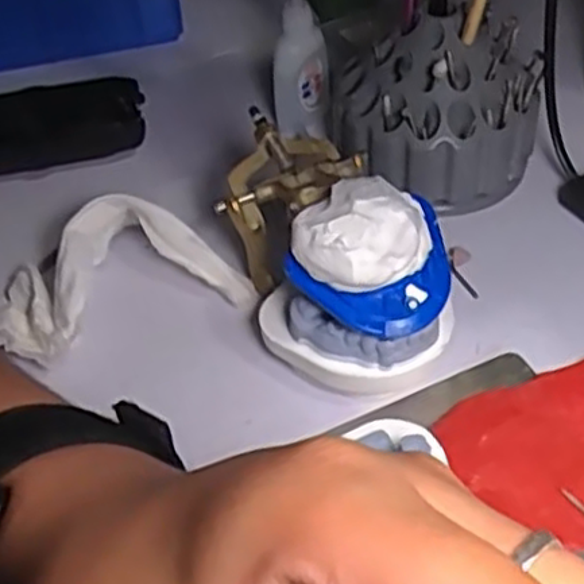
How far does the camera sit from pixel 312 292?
322 mm

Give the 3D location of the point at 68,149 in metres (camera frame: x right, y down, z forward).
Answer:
(-0.118, -0.077, 0.461)

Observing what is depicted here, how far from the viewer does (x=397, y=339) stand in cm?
32.3

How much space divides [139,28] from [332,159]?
229 mm

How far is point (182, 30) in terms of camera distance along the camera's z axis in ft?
1.84

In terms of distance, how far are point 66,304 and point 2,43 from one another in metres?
0.23

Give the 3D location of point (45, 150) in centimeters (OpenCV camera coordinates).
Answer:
(-13.0, -7.5, 45.9)

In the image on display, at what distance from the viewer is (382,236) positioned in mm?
304

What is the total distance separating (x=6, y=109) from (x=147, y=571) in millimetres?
366

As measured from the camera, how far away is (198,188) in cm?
45.5

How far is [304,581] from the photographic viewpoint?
0.13 m

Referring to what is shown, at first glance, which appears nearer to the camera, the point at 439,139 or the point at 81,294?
the point at 81,294

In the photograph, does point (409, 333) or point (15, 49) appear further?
point (15, 49)

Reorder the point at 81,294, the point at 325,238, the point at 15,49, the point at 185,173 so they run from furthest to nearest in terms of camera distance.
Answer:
the point at 15,49 → the point at 185,173 → the point at 81,294 → the point at 325,238

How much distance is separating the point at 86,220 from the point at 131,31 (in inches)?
8.15

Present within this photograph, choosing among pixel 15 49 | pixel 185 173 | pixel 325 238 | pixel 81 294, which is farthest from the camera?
pixel 15 49

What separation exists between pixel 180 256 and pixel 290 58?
0.14 m

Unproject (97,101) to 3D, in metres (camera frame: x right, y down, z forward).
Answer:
(-0.103, -0.102, 0.459)

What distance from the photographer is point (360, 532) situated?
0.438 ft

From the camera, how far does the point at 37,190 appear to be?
0.47m

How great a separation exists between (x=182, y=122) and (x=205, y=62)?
0.182 feet

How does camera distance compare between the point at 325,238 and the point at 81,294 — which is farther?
the point at 81,294

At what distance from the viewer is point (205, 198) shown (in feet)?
1.47
